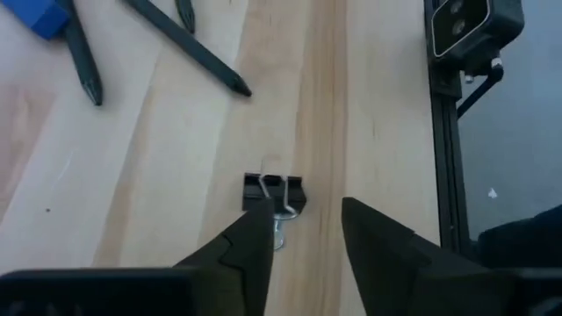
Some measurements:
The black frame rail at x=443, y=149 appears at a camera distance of 212 millimetres.
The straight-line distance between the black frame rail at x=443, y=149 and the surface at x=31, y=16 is 277 millimetres.
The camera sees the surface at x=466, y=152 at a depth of 251 millimetres.
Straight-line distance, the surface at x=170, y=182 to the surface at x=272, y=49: 112 millimetres.
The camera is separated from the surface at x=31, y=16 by 157 millimetres.
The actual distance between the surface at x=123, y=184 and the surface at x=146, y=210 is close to 19 millimetres.
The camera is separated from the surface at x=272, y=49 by 197 millimetres.
